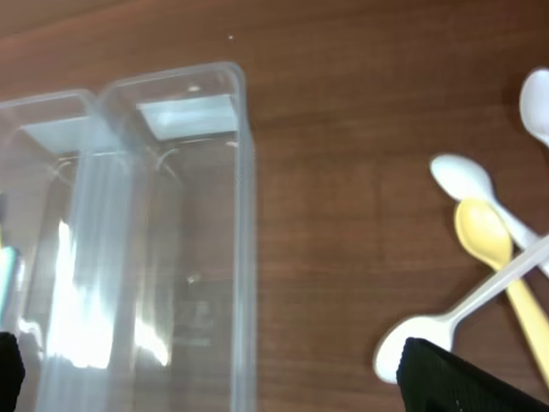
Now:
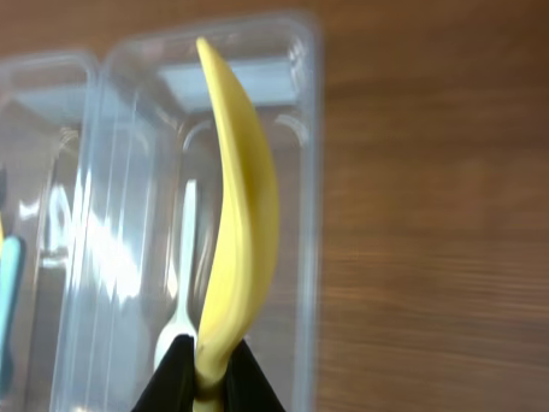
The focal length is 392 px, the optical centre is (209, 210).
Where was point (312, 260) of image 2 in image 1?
[254, 244]
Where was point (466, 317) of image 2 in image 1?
[367, 275]
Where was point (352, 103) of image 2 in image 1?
[280, 131]
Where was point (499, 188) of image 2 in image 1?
[382, 183]
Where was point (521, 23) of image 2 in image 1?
[387, 77]
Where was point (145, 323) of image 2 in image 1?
[121, 306]
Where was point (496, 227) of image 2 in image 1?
[382, 209]
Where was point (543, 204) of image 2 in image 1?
[411, 191]
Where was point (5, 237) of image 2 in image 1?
[2, 247]
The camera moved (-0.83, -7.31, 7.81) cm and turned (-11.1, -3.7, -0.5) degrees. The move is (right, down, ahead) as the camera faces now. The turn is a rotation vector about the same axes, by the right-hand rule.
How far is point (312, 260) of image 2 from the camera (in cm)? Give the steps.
Match in image 1: (254, 244)
Lens distortion: small
Without the rotation = (254, 244) rotated by (11.1, 3.7, 0.5) degrees = (280, 168)
Shift in y = 168 - 260 = -92 px
Pixels from centre = 168 - 210 = -42 px
Depth = (focal length * move down - pixels from centre * move ahead) / shift = (392 * (-7.31) - (-42) * 7.81) / (-92) = (-2865.52 - (-328.02)) / (-92) = -2537.5 / (-92) = 27.6 cm
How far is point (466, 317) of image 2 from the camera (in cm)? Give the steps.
Match in image 1: (367, 275)
Lens distortion: small
Without the rotation = (367, 275) rotated by (11.1, 3.7, 0.5) degrees = (395, 201)
Shift in y = 201 - 317 = -116 px
Pixels from centre = 201 - 210 = -9 px
Depth = (focal length * move down - pixels from centre * move ahead) / shift = (392 * (-7.31) - (-9) * 7.81) / (-116) = (-2865.52 - (-70.29)) / (-116) = -2795.23 / (-116) = 24.1 cm
